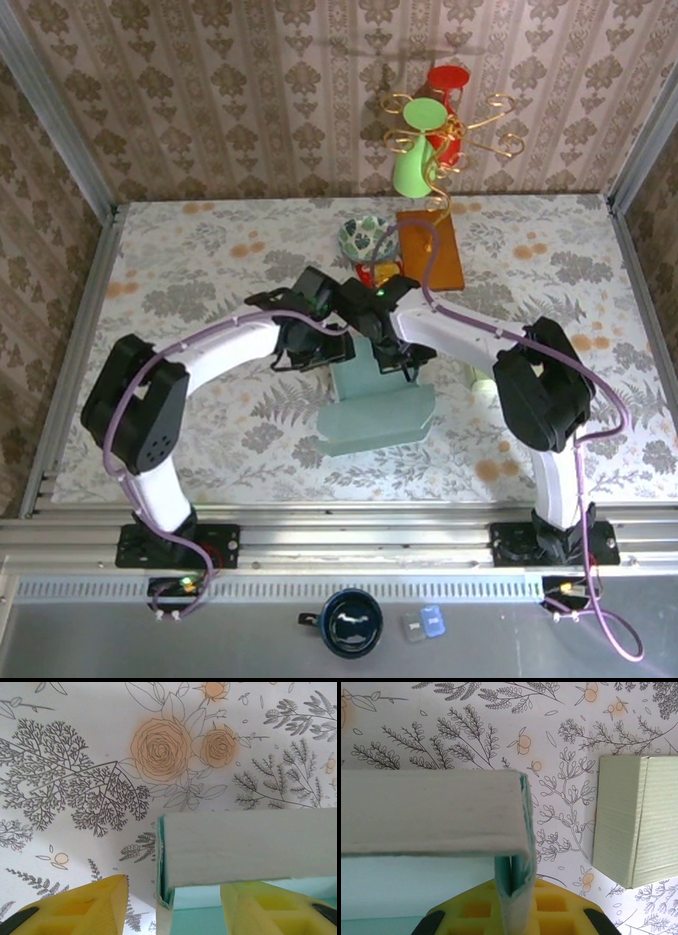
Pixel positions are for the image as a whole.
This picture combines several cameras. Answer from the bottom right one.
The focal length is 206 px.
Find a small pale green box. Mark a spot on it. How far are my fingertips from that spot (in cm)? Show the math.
Where the fingertips would meet: pixel (513, 886), depth ≈ 9.3 cm
Small pale green box: pixel (633, 819), depth ≈ 14.4 cm
Ahead = object depth - fingertip depth = 14.4 - 9.3 = 5.1 cm
Right of the fingertips ≈ 8.5 cm
Down from the fingertips ≈ -2.8 cm
Straight-line distance = √(ahead² + right² + down²) = √(5.1² + 8.5² + (-2.8)²) = 10.3 cm
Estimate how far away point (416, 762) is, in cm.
12.9
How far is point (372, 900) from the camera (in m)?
0.139
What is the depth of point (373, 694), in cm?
11.5
